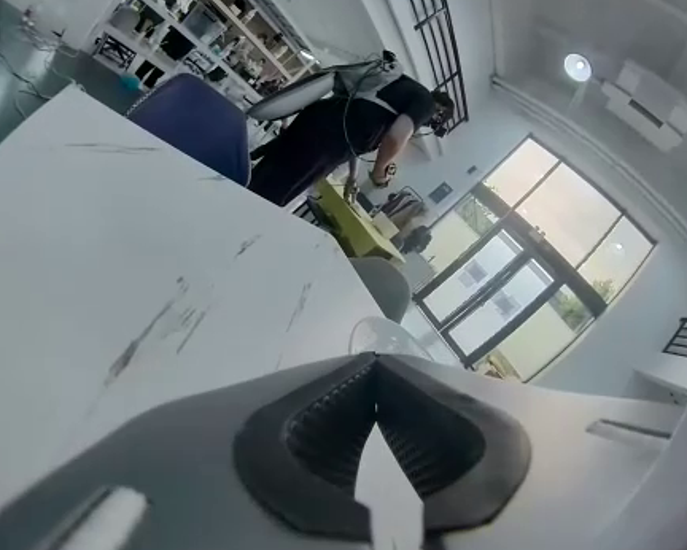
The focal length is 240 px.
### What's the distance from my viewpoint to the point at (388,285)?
about 0.96 m

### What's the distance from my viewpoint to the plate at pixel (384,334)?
about 0.50 m

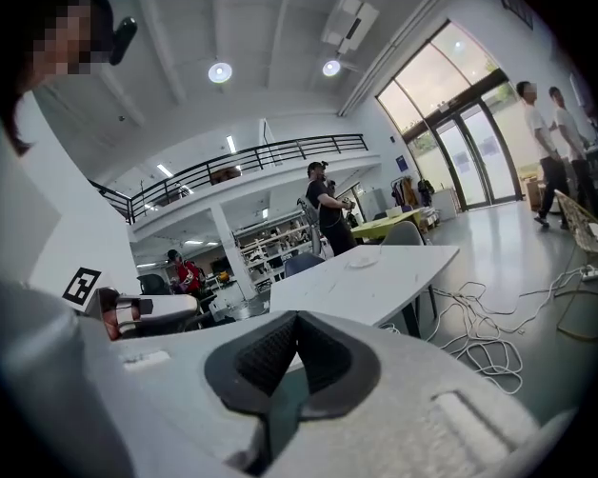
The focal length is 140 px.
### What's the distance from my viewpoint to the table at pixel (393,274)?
about 0.42 m

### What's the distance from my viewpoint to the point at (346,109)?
about 3.87 m

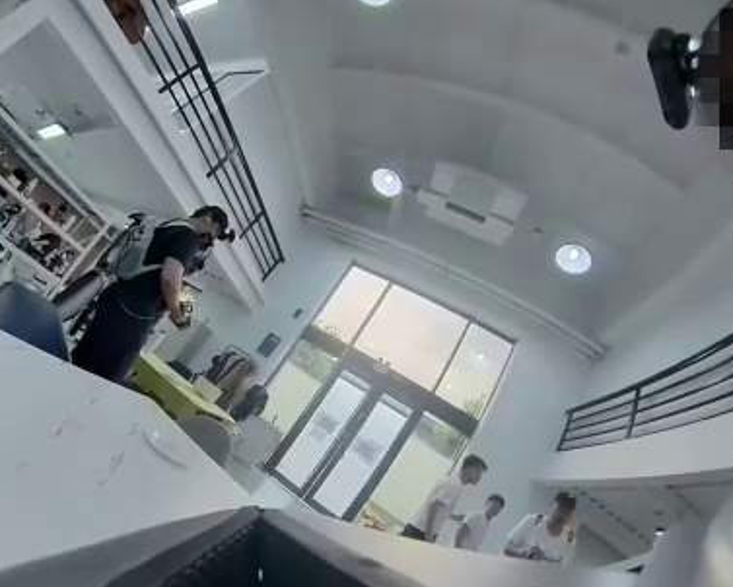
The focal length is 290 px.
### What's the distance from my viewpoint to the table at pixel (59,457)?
about 0.20 m

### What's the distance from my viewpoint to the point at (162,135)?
about 2.44 m

